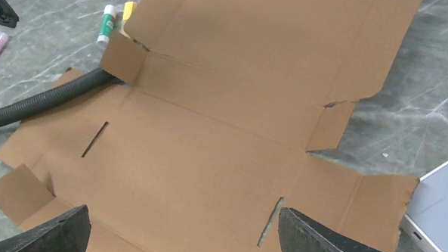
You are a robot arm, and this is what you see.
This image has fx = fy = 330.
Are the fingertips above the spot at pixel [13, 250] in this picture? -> yes
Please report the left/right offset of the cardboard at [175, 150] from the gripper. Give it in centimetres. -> 2.1cm to the left
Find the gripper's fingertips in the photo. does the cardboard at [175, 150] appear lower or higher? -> higher
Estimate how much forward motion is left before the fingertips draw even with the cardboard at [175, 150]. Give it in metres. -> 0.205m
